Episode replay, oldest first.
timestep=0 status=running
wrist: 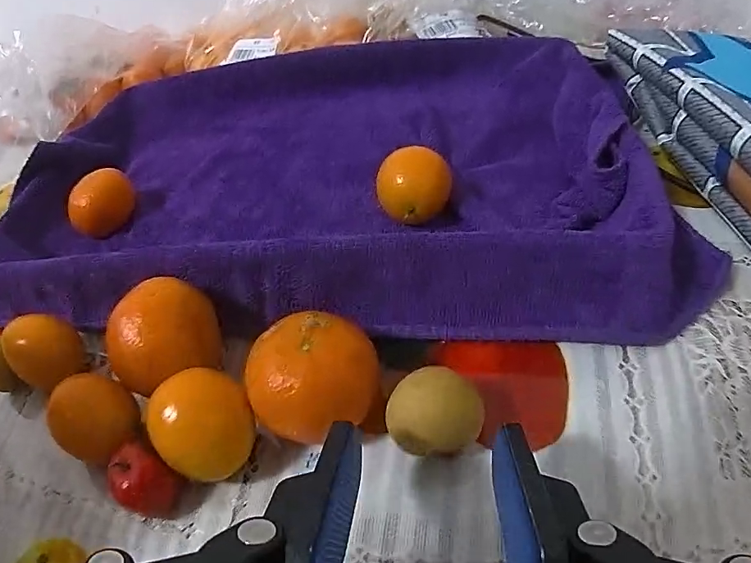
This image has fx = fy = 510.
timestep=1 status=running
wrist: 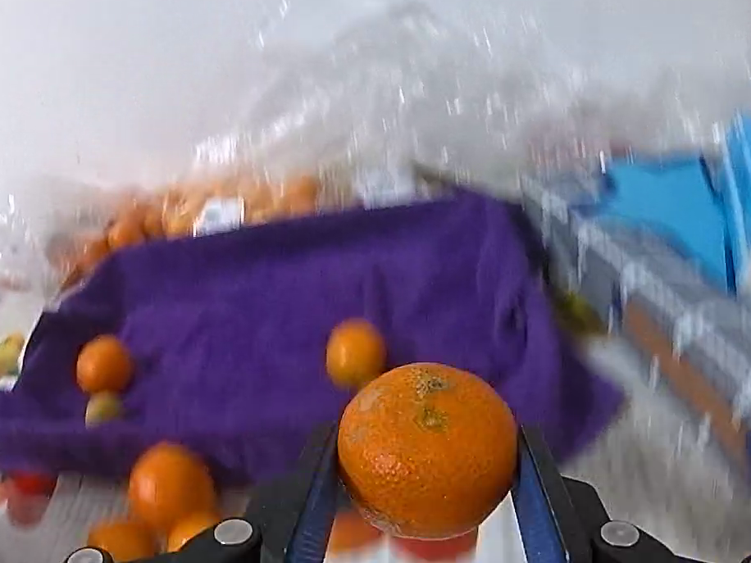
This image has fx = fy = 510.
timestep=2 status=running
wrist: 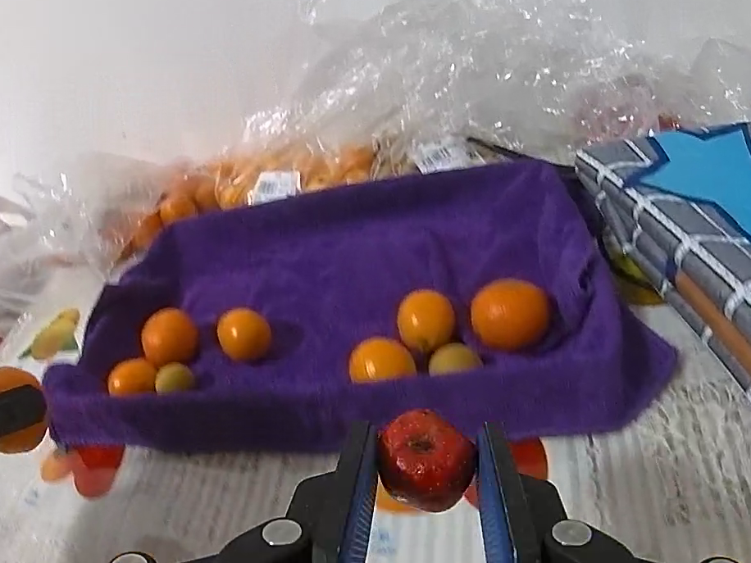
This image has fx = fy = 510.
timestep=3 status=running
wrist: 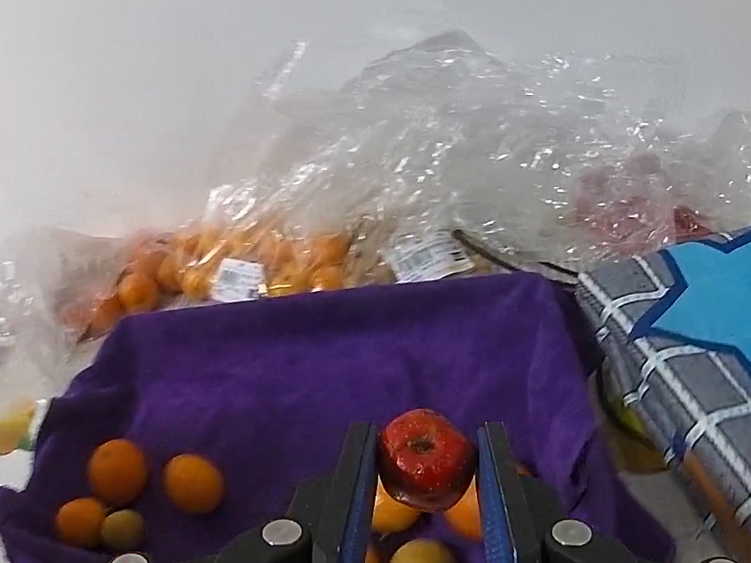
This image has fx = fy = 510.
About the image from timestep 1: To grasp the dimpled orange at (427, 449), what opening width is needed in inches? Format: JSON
{"estimate_in": 1.6}
